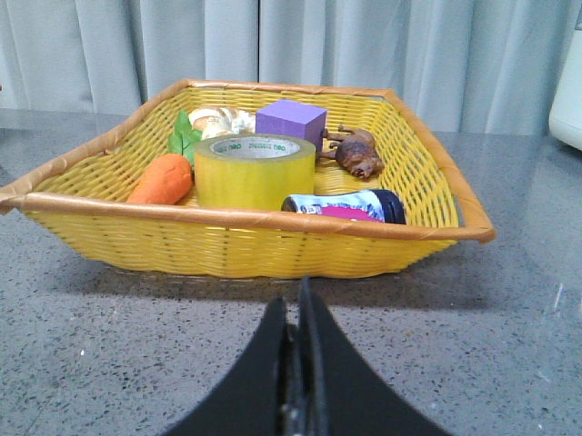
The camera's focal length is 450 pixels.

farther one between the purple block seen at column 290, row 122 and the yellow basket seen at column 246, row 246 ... The purple block
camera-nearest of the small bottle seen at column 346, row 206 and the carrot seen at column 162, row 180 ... The small bottle
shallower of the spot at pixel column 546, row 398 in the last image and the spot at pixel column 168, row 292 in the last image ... The spot at pixel column 546, row 398 in the last image
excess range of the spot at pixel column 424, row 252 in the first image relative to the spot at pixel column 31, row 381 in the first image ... 5.3 centimeters
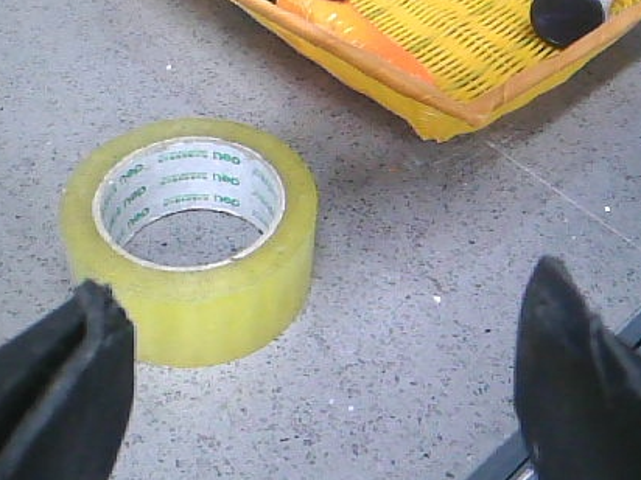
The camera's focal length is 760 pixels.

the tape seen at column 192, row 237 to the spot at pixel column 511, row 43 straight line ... 25.8 centimeters
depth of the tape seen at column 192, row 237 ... 38.8 centimeters
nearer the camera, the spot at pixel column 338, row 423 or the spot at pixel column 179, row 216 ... The spot at pixel column 338, row 423
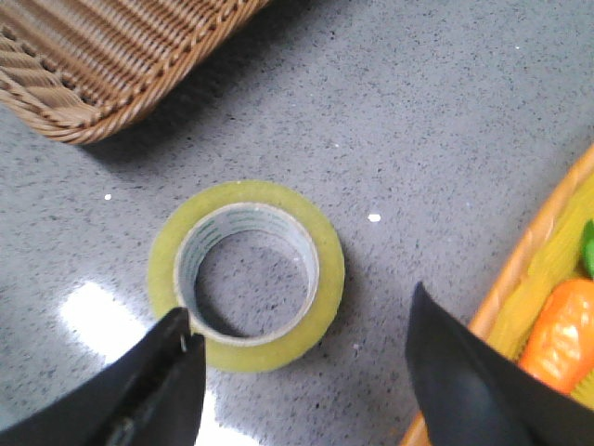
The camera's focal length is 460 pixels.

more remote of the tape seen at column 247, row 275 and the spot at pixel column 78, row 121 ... The tape seen at column 247, row 275
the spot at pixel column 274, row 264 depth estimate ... 30.8 centimeters
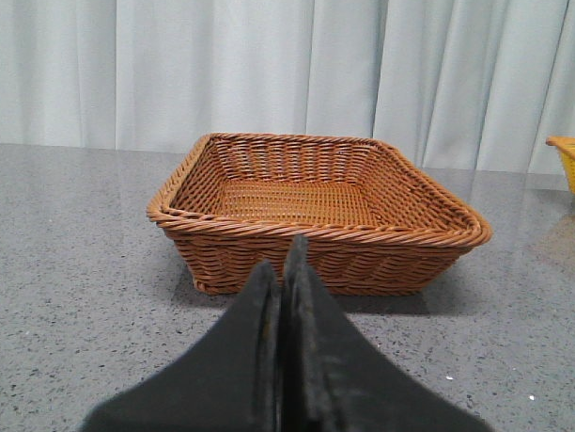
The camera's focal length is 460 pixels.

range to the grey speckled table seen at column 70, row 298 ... 32.9 centimeters
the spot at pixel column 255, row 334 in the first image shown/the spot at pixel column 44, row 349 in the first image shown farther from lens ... The spot at pixel column 44, row 349 in the first image shown
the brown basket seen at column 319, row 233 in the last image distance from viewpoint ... 29.9 centimeters
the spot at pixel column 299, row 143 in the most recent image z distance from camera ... 61.0 centimeters
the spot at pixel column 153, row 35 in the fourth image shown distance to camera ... 71.5 centimeters
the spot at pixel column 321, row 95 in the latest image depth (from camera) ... 75.1 centimeters
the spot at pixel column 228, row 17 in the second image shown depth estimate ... 51.3 centimeters
